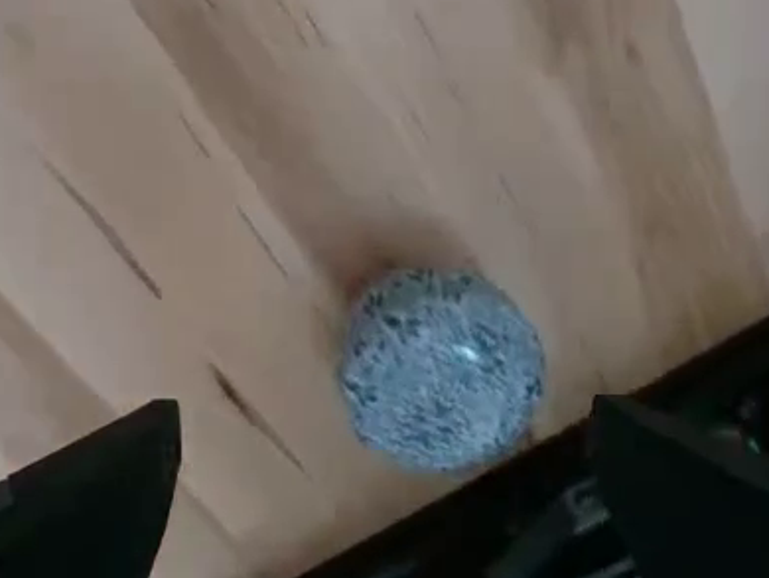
### Check whether the black frame rail at [517, 525] lies right of the TCP. (Y/N)
Y

### Looking at the image, how far left or right of the fingertips is the grey speckled ball at [440, 371]? Roughly is fine.
The sideways correction needed to align the end effector with the grey speckled ball at [440, 371] is 1 inch right.

### How much should the hand move up or down, in its own frame, to line up with the black frame rail at [517, 525]? Roughly is fine.
To bring the jaws onto the black frame rail at [517, 525] vertically in the wrist view, the gripper should travel 4 inches down.

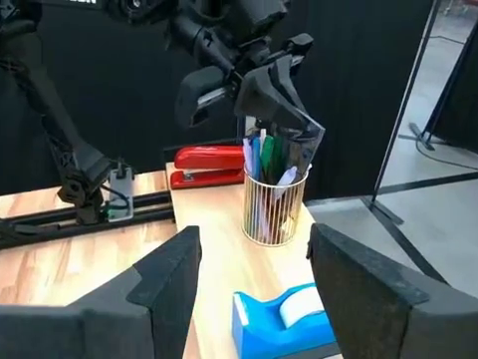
### Check whether the tape dispenser at [287, 314] lies right of the TCP. (Y/N)
Y

### How much should the hand move up or down, in its own frame, to line up with the tape dispenser at [287, 314]? Roughly is fine.
To bring the jaws onto the tape dispenser at [287, 314] vertically in the wrist view, the gripper should travel 7 inches down.

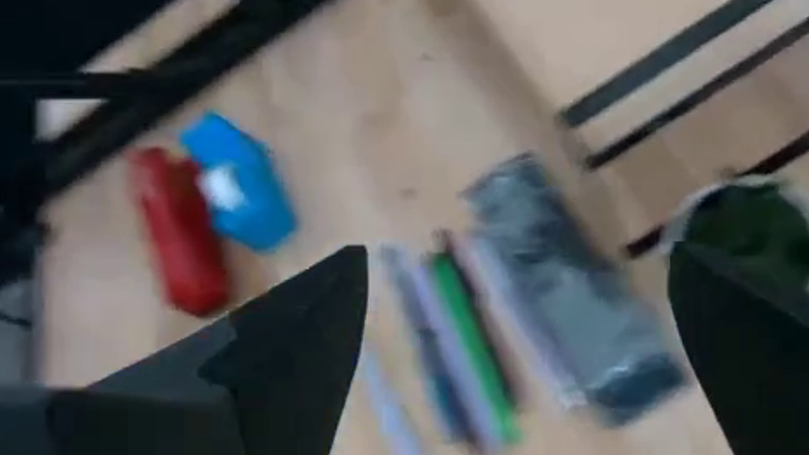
### Check whether the plant at [752, 228] lies right of the TCP. (Y/N)
Y

